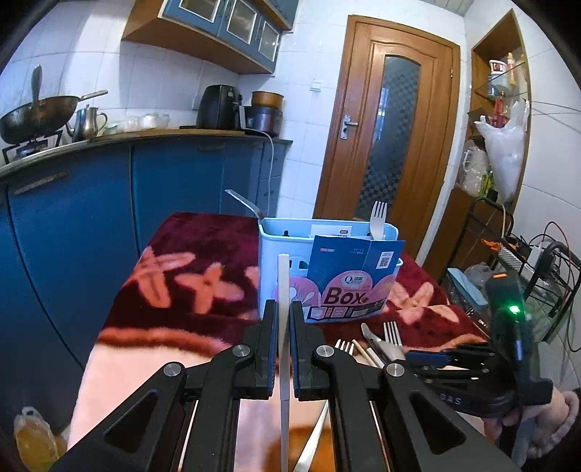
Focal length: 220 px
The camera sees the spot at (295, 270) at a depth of 24.3 centimetres.
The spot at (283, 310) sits 11.2 centimetres from the camera.
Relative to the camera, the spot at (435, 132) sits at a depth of 112.5 centimetres.
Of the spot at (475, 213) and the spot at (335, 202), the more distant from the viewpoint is the spot at (335, 202).
